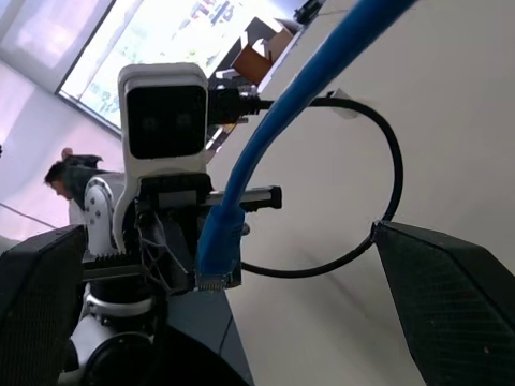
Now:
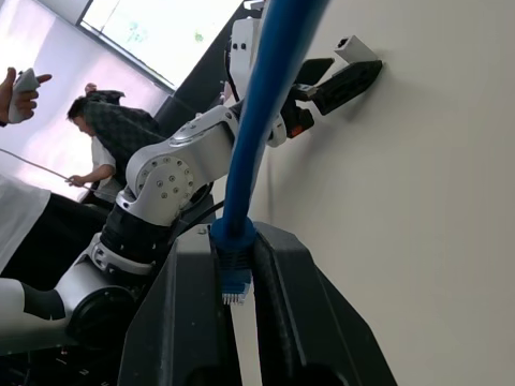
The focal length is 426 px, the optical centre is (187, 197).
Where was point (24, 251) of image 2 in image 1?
hidden
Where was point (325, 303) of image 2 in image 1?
on the gripper
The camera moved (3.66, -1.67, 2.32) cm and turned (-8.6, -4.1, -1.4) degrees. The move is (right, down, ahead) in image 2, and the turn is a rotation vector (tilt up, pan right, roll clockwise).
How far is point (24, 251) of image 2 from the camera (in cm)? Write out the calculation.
Same point in image 1: hidden, so can't triangulate
Depth by eye ≈ 83.1 cm
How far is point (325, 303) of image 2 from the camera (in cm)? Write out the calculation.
Same point in image 1: it moves with the camera, so can't triangulate
Depth by eye ≈ 6.7 cm
